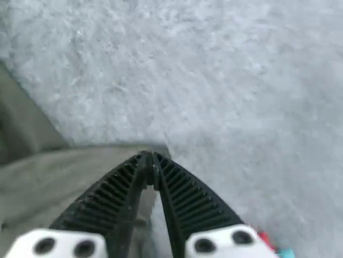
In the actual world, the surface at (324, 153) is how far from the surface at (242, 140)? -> Roughly 67 mm
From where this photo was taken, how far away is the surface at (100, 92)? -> Roughly 158 mm
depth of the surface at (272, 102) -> Roughly 170 mm
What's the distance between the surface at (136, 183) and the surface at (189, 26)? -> Roughly 98 mm
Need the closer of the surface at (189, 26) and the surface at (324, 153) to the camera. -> The surface at (189, 26)
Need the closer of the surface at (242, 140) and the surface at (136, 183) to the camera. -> The surface at (136, 183)
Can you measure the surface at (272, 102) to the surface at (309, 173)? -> Roughly 71 mm
